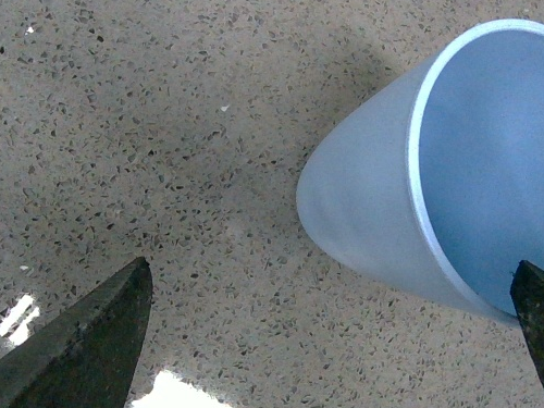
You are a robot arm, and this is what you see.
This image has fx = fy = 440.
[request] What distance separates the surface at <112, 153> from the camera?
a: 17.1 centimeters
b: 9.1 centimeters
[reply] a
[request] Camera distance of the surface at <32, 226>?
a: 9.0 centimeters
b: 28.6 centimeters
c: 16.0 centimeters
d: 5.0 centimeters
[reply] c
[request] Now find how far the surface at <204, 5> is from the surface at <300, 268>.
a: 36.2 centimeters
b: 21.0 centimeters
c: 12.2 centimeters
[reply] c
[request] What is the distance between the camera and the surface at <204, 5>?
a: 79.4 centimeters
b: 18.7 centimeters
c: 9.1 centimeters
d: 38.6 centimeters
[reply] b
